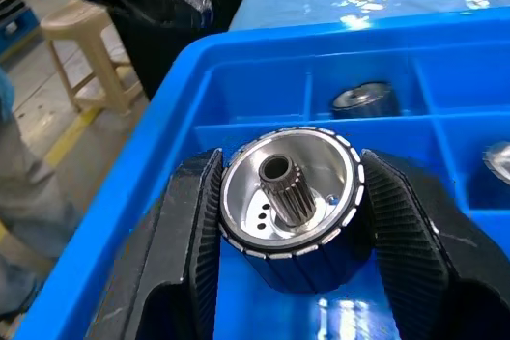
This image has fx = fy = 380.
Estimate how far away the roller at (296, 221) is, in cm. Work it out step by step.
Physical span ≈ 4.1 cm
Edge pixels: (296, 127), (296, 292)
Apparent span = 292 - 127 = 165 px
Depth = focal length × physical span / apparent span = 380 × 4.1 / 165 = 9.4 cm
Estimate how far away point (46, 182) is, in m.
0.875
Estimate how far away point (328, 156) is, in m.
0.095
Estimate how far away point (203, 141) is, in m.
0.177
